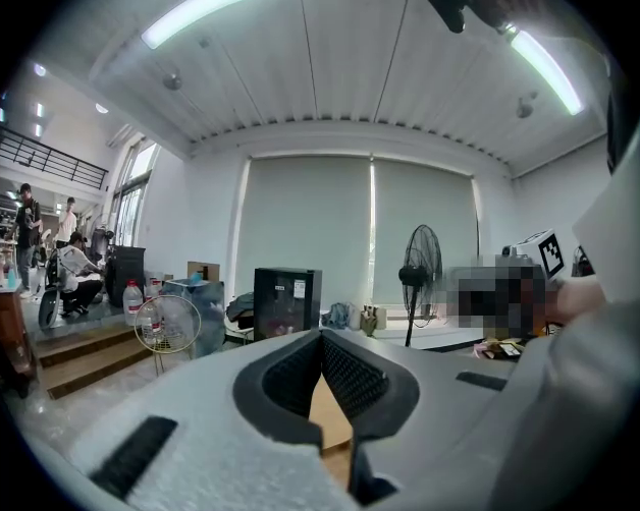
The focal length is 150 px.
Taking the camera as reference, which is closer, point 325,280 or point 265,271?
point 265,271

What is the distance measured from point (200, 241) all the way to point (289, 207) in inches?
52.57

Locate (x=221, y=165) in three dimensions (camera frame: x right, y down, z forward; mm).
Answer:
(-1443, -1330, 1831)

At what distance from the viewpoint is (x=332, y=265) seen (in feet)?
6.214

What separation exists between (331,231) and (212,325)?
181.4cm

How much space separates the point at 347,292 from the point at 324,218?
981 millimetres

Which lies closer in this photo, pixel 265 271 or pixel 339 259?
pixel 265 271

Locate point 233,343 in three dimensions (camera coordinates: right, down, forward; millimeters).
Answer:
(-1096, 1133, 1654)

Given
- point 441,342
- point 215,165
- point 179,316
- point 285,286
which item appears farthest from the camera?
point 215,165

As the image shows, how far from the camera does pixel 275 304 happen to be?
0.912m

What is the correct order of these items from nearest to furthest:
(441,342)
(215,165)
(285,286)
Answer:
(285,286)
(441,342)
(215,165)

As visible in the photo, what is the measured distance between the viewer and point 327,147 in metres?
1.810

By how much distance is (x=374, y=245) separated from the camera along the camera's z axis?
1.857 meters

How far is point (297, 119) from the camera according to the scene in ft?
5.447

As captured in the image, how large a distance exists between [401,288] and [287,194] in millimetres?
1925

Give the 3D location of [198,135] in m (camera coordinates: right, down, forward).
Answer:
(-1.950, -1.928, 1.676)

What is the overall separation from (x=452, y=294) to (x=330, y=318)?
177.9cm

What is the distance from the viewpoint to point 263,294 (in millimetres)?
926

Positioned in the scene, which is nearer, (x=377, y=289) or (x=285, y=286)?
(x=285, y=286)

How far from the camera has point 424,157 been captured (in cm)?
170.2

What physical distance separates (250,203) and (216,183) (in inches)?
23.29

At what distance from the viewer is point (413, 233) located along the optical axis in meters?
1.794

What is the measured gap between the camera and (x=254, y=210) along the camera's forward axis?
1.970 m
